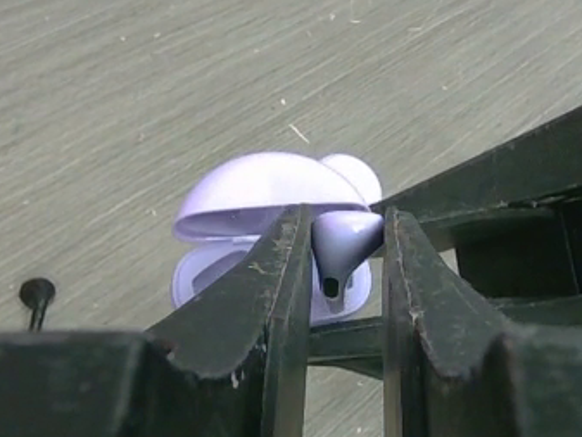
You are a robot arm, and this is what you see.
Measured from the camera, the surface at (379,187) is 431 millimetres away.
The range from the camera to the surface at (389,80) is 468 millimetres.
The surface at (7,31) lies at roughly 408 millimetres from the camera.
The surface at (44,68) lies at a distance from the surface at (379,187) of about 215 millimetres.
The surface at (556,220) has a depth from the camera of 188 millimetres.
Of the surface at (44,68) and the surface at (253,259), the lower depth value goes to the surface at (253,259).
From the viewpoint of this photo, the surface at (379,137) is 447 millimetres away.
